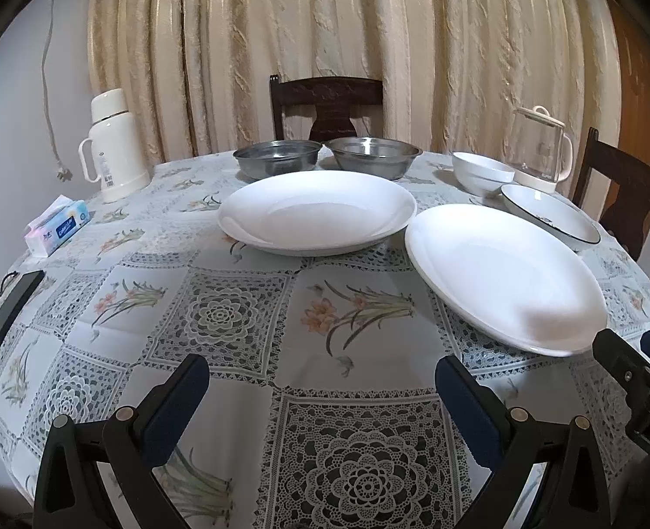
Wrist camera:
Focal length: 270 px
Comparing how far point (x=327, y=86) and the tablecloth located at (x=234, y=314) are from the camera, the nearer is the tablecloth located at (x=234, y=314).
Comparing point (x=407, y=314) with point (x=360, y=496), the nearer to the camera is point (x=360, y=496).
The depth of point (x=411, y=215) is 9.1 inches.
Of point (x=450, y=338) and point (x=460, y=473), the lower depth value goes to point (x=460, y=473).
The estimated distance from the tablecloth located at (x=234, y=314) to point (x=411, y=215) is 6.7 inches.
